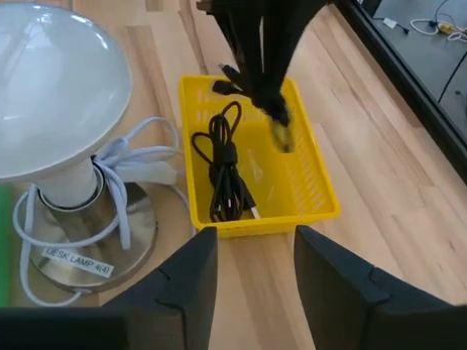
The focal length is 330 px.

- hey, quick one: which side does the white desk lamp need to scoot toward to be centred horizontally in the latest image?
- Right
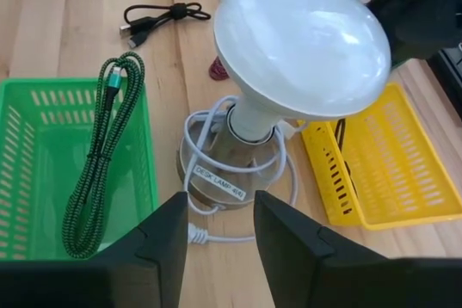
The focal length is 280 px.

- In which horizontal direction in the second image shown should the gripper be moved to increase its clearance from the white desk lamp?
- Left
